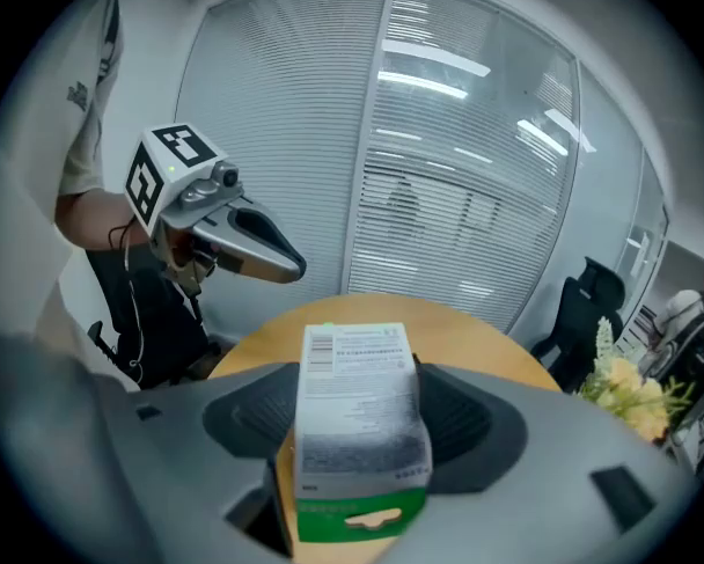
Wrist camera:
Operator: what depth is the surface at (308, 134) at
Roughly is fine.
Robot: I'd estimate 22 inches.
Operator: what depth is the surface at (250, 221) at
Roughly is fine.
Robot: I'd estimate 7 inches.
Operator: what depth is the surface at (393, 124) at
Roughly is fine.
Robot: I'd estimate 20 inches.
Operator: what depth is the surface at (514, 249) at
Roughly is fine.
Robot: I'd estimate 28 inches.
